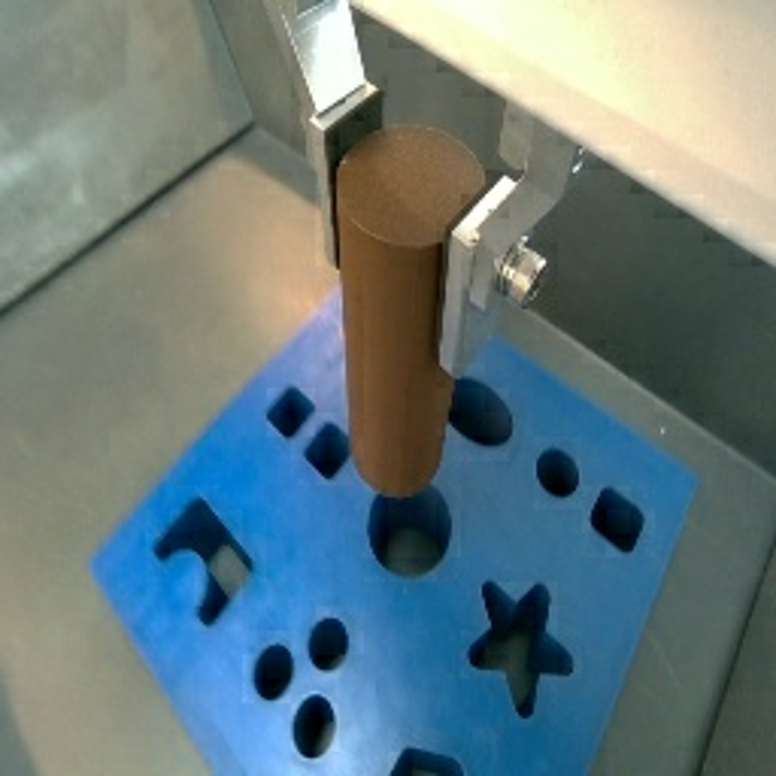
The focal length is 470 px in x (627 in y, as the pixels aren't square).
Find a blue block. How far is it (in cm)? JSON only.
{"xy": [292, 616], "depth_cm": 22.6}
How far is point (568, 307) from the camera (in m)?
0.35
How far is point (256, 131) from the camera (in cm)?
52.9
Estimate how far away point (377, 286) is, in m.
0.12
